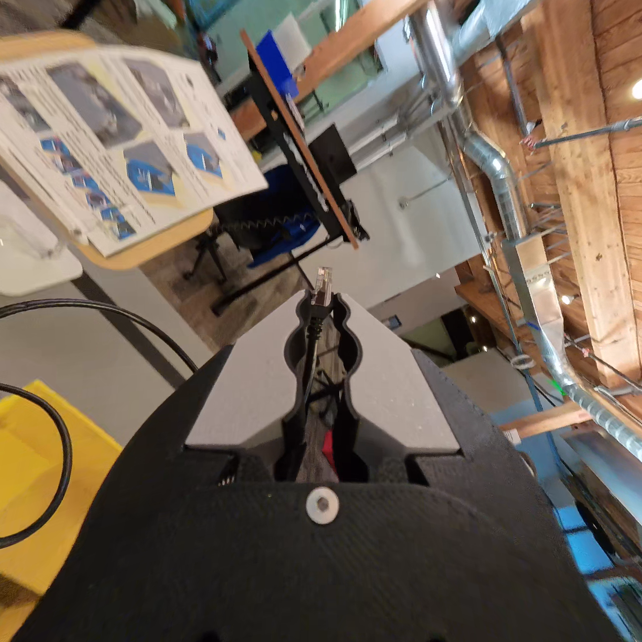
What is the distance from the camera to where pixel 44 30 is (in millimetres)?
1842

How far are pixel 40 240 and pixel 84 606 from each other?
29.19 inches

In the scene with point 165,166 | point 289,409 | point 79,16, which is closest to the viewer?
point 289,409

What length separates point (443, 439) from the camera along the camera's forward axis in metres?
0.065

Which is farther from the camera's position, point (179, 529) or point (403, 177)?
point (403, 177)

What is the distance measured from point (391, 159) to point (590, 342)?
3716 millimetres

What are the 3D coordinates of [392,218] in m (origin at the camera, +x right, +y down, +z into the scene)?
(1.180, -1.686, 4.431)

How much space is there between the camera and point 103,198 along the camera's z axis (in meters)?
0.449

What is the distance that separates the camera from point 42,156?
0.406 m

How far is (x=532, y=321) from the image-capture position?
11.294ft

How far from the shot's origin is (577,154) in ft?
7.786

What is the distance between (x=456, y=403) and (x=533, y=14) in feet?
11.251

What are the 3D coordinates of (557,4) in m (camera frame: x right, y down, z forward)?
(1.746, -2.341, 1.990)

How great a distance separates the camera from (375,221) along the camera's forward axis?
14.636ft

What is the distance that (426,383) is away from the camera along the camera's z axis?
0.265 ft

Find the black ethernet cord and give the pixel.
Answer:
(314, 330)

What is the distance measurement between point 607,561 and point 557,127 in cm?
717.5

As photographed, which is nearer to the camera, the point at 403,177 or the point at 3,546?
the point at 3,546
